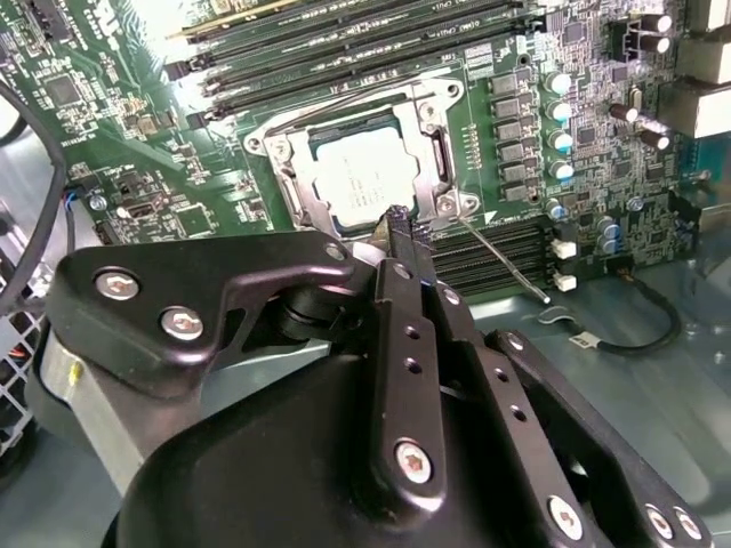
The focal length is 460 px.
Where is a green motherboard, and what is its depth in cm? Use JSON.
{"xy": [207, 119], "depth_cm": 20.6}
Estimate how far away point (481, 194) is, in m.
0.225
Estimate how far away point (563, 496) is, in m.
0.068
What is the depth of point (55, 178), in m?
0.199
